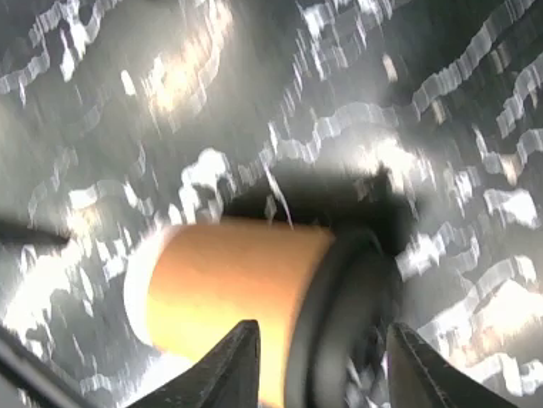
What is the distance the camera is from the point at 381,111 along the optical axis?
24.5 centimetres

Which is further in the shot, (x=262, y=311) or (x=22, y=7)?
(x=22, y=7)

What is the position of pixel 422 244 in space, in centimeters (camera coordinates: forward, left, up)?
(25.8, -7.1, -1.9)

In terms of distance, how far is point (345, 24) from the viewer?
239 mm

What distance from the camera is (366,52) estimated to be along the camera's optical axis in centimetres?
23.9

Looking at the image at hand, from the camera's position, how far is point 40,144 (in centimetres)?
31.5

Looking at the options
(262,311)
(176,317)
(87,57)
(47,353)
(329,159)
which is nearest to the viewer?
(262,311)

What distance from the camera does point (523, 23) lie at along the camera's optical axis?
8.43 inches

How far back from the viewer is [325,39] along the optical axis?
0.244 m

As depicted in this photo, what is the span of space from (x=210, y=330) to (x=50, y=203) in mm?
152

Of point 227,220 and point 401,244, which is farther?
point 227,220

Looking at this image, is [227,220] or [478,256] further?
[227,220]

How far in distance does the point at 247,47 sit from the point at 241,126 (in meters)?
0.035

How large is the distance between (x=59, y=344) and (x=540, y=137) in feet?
1.015

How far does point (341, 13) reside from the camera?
0.779ft

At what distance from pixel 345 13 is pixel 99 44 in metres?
0.121

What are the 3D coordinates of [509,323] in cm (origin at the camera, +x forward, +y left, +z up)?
(25.5, -11.5, -5.7)

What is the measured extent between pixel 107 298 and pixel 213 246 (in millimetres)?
129

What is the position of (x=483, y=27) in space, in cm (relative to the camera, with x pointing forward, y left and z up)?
(22.0, -8.4, 6.9)

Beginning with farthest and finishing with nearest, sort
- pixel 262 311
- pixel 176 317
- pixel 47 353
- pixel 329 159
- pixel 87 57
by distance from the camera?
1. pixel 47 353
2. pixel 87 57
3. pixel 329 159
4. pixel 176 317
5. pixel 262 311

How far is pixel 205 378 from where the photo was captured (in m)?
0.100

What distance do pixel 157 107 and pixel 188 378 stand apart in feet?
0.661

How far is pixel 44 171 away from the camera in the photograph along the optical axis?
32.0 cm
